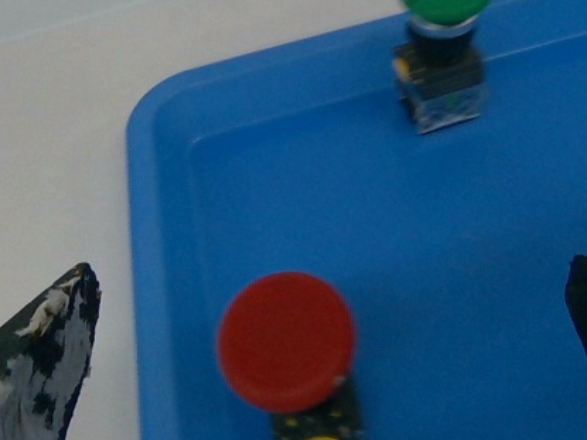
distance, fingertips to the red button at pixel (286,341) (millimetres)	76
distance, fingertips to the shallow blue tray at pixel (154,222) (millimetres)	174
